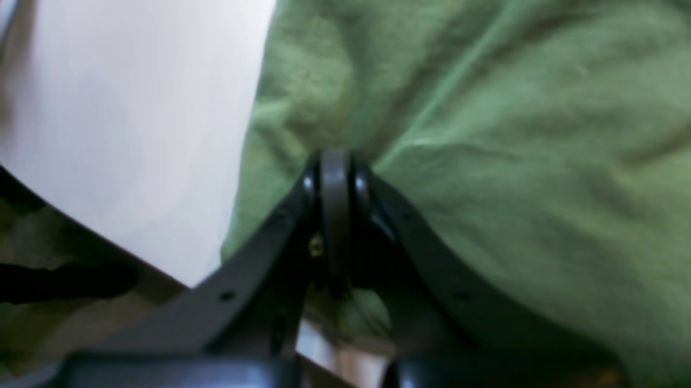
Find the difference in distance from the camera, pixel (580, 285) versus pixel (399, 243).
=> 1.3 inches.
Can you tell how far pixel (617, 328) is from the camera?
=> 4.3 inches.
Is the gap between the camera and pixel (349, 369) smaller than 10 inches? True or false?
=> True.
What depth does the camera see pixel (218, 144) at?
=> 5.5 inches.
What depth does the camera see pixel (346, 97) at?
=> 4.9 inches.
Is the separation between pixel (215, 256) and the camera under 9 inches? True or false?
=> True.
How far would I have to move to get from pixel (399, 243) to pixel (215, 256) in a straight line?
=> 3.9 inches.
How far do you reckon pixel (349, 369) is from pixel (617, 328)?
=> 4.0 inches.
